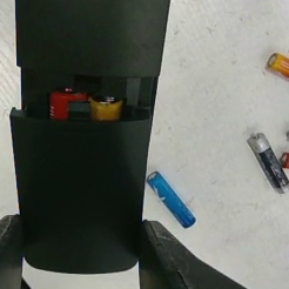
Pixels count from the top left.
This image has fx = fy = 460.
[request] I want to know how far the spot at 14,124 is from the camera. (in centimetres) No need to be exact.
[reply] From the lens, the spot at 14,124 is about 12 cm away.
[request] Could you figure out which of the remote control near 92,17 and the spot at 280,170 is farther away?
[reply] As for the remote control near 92,17 and the spot at 280,170, the farther away is the spot at 280,170.
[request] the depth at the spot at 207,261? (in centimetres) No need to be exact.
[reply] The spot at 207,261 sits 33 cm from the camera.
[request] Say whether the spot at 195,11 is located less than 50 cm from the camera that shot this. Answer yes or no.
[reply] Yes
